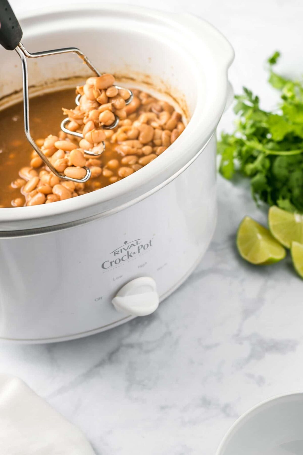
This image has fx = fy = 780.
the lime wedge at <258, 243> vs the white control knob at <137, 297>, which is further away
the lime wedge
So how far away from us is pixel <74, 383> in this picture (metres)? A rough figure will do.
~0.72 m
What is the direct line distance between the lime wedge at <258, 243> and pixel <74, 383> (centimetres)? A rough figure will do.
~23 cm
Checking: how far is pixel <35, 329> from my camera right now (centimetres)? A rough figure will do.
~69 cm
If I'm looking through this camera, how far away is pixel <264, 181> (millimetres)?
~820 mm
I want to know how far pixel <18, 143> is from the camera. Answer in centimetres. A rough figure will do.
~78 cm
